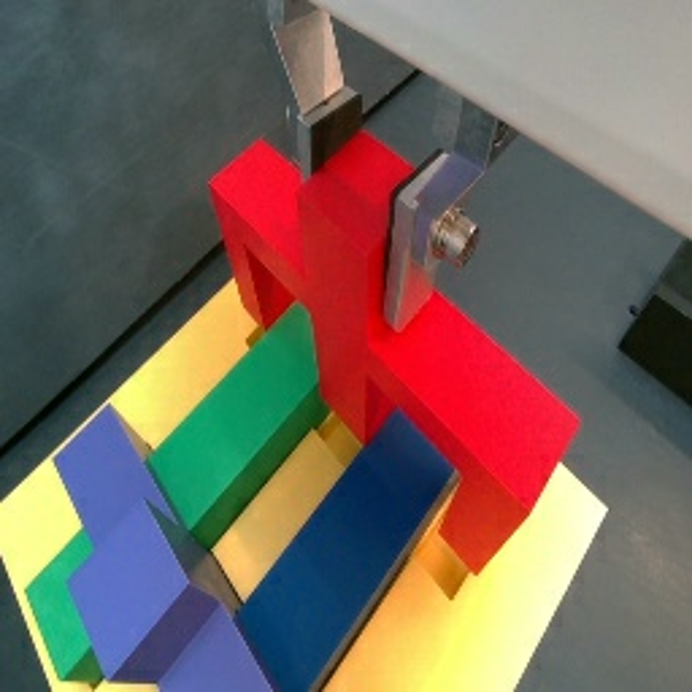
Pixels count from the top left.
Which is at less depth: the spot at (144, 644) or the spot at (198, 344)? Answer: the spot at (144, 644)
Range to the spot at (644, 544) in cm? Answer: approximately 25.1 cm
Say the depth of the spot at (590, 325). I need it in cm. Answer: approximately 31.4 cm
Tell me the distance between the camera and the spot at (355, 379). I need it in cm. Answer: approximately 17.0 cm
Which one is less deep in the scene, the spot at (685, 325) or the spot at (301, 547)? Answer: the spot at (301, 547)
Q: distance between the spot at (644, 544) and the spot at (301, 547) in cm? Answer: approximately 21.2 cm
